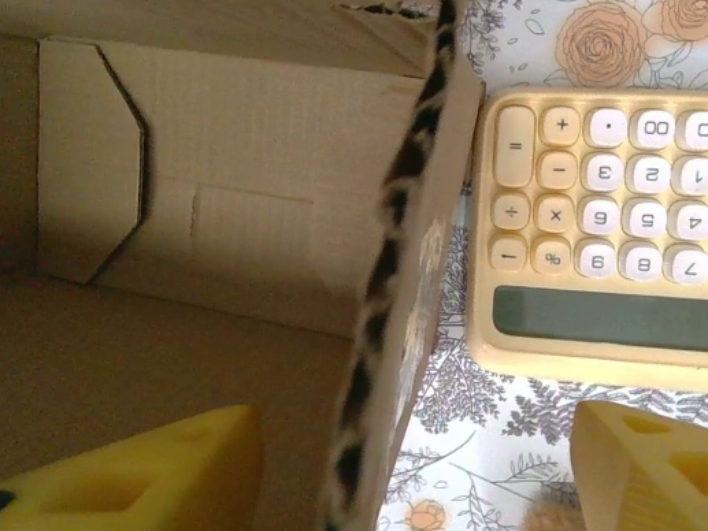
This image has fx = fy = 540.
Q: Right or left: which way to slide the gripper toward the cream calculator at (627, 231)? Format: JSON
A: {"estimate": "right"}
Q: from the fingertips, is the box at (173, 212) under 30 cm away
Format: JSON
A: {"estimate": true}
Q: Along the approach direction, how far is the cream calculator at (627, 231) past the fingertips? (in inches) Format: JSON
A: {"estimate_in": 5.2}
